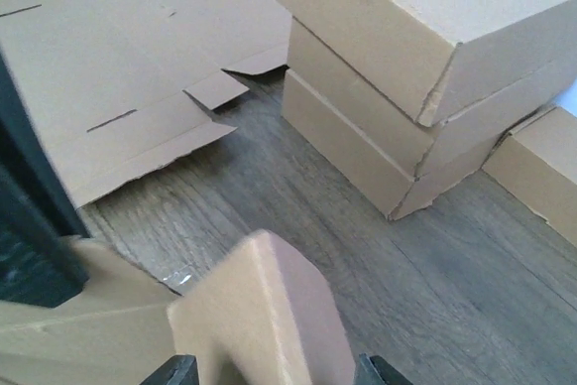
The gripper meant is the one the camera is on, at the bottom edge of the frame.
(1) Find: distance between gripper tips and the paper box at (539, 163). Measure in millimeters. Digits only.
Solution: 410
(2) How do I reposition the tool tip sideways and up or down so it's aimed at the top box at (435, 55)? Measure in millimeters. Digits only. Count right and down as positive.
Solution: 101, -74
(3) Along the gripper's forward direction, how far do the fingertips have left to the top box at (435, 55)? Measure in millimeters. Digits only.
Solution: 200
